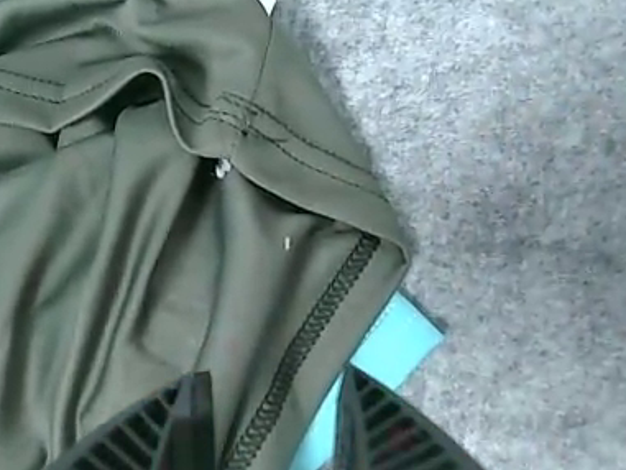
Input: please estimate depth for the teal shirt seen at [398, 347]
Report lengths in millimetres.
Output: 215 mm
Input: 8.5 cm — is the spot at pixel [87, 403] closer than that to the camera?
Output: no
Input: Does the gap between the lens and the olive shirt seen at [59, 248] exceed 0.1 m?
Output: yes
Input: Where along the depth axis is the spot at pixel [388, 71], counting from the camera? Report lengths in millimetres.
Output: 231 mm
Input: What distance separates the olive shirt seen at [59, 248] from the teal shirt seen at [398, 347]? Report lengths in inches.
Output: 3.9 in
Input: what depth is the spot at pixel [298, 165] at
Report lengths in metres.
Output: 0.213 m
